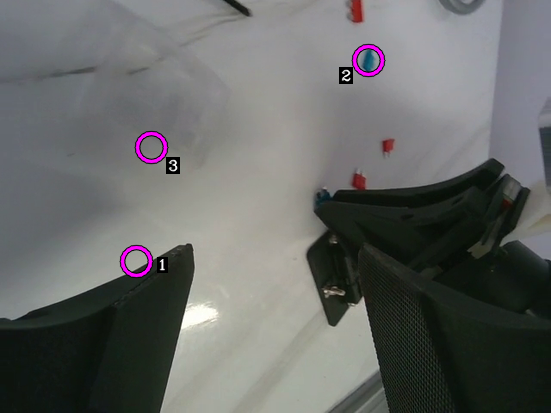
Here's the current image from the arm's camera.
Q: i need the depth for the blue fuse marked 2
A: 0.312 meters.
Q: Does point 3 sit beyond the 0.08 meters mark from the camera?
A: yes
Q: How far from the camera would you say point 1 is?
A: About 0.174 meters from the camera.
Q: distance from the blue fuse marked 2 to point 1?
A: roughly 0.267 meters
